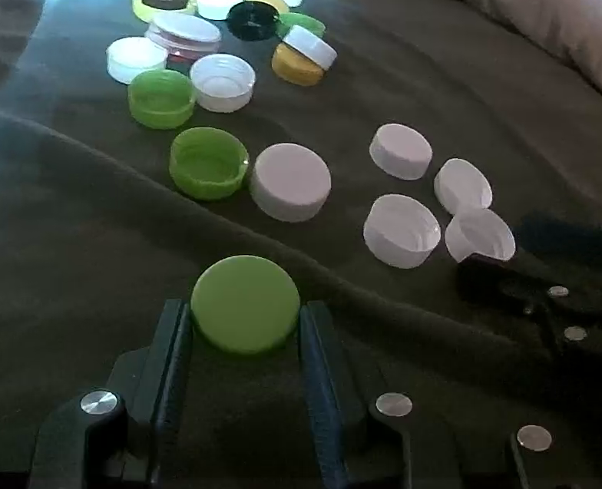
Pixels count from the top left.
### Which has the larger distance to the camera, the spot at (329, 286) or the spot at (142, 400)?
spot at (329, 286)

### Which has the larger distance to the camera, the spot at (335, 291) or the spot at (543, 175)?
spot at (543, 175)

### Taking depth into account, what's the distance between the spot at (335, 291) and the spot at (176, 277)? I need it in centimetres.
5.6

### What's the depth to the spot at (313, 297)? I need it in centimetres.
16.7

### distance the spot at (329, 286) and the spot at (142, 400)
I need it in centimetres.
9.7

### From this vantage point, how far off is the spot at (176, 277)? I need it in centimetres.
15.6

### Depth to the spot at (138, 259), please. I need it in centimetres.
15.5

